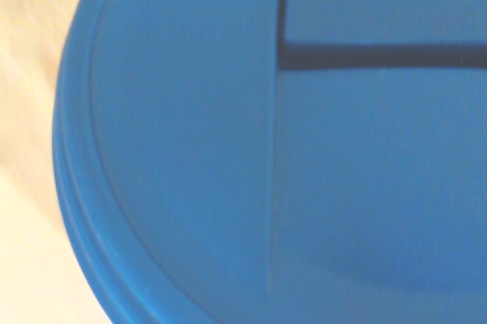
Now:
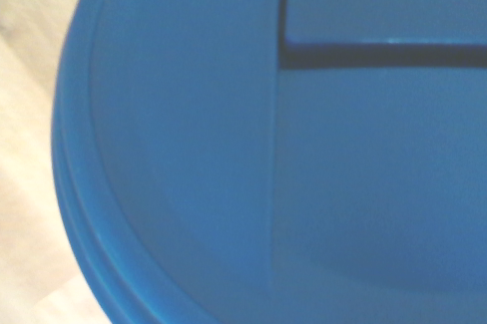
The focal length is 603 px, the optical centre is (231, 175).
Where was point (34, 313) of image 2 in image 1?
out of view
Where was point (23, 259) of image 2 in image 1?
out of view
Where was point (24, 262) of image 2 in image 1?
out of view
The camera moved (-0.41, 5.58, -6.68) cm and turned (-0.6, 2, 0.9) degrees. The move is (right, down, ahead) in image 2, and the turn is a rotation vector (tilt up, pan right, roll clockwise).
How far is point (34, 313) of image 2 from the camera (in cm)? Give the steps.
In image 1: out of view, so can't triangulate
Depth by eye ≈ 42.9 cm
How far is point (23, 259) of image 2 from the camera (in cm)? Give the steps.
In image 1: out of view, so can't triangulate
Depth by eye ≈ 42.1 cm
